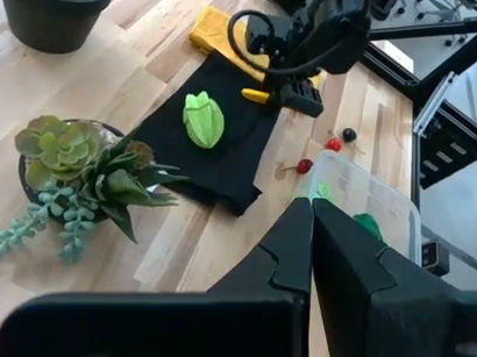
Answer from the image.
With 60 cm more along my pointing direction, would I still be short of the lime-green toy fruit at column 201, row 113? Nope.
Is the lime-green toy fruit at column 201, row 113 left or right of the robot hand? Left.
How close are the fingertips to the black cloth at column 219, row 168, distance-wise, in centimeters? 37.9 cm.
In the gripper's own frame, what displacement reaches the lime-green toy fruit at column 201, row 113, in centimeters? 11.3 cm left; 6.1 cm down; 36.6 cm forward.
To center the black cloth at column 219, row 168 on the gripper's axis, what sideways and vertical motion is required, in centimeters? 9.2 cm left; 12.7 cm down.
